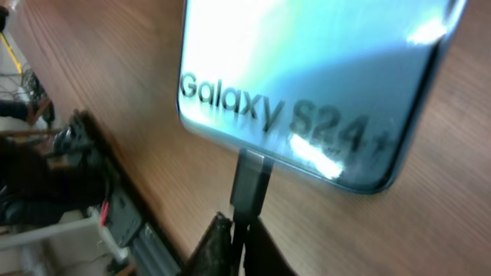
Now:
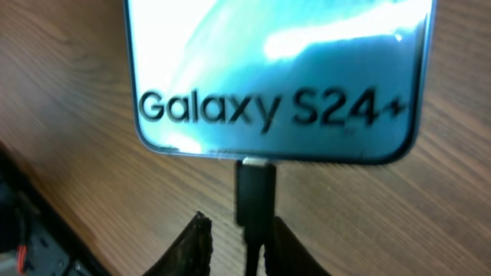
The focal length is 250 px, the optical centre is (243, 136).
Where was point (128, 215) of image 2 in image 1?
[194, 188]
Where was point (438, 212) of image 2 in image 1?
out of view
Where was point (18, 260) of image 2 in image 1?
[101, 214]
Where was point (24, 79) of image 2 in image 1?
[116, 63]
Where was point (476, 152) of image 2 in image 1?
out of view
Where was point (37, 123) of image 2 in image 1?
[123, 100]
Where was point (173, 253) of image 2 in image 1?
on the gripper
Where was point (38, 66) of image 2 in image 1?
[129, 52]
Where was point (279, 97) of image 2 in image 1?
moved
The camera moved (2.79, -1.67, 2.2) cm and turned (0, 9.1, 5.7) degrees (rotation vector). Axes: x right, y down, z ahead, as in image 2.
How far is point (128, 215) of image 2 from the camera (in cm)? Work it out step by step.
Same point in image 1: (194, 188)
Lens distortion: small
With the camera's turn undone = (194, 188) rotated by (0, -9.1, -5.7) degrees = (157, 197)
Disparity in x = 157 - 128 = 29 px
Pixels from centre = 157 - 243 = -86 px
Depth = (focal length · move right - pixels from centre · move ahead) / disparity = (250 · 2.79 - (-86) · 2.2) / 29 = (697.5 - (-189.2)) / 29 = 886.7 / 29 = 30.6 cm
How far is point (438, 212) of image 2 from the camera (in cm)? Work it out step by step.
Same point in image 1: out of view, so can't triangulate
Estimated depth ≈ 20.3 cm
